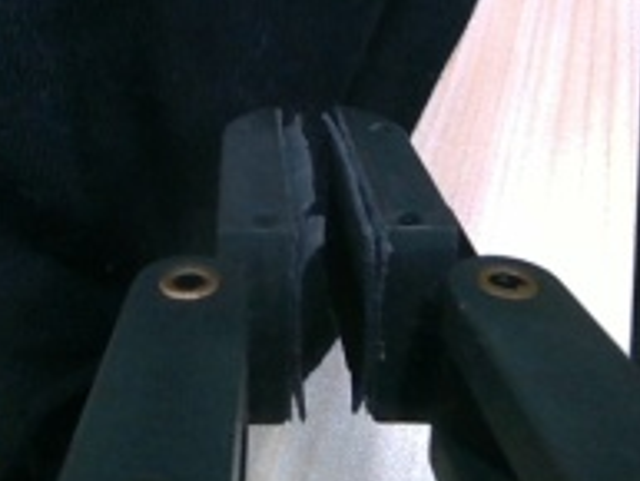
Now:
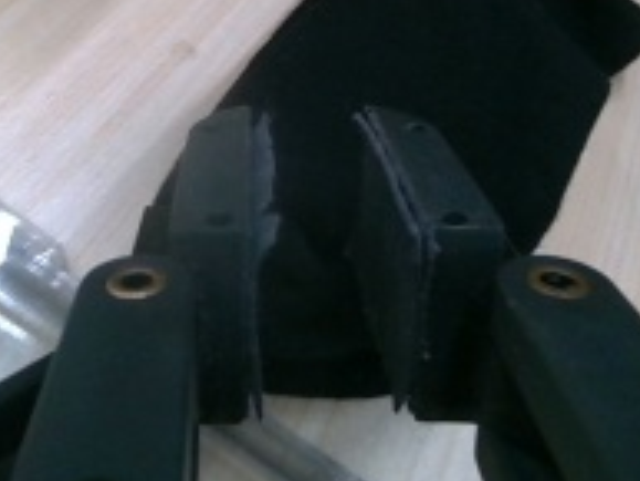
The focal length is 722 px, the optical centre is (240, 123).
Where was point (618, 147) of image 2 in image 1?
[515, 33]
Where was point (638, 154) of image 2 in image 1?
[539, 38]
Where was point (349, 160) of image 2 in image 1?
[153, 101]
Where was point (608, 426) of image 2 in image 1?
on the gripper
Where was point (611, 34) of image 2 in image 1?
out of view
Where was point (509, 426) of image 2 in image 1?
on the gripper
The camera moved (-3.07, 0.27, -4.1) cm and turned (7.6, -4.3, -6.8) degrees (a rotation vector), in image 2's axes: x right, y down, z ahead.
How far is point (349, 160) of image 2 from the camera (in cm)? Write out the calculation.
In image 1: (153, 101)
Lens distortion: small
Without the rotation = (153, 101) rotated by (-7.6, 4.3, 6.8) degrees = (205, 190)
Shift in x = 205 − 349 = -144 px
Pixels from centre = 205 − 240 = -35 px
Depth = (focal length × move right − pixels from centre × move ahead) ÷ shift = (722 × (-3.07) − (-35) × (-4.1)) ÷ (-144) = (-2216.54 − 143.5) ÷ (-144) = -2360.04 ÷ (-144) = 16.4 cm
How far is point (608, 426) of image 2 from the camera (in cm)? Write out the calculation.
In image 1: it moves with the camera, so can't triangulate
Depth ≈ 5.3 cm
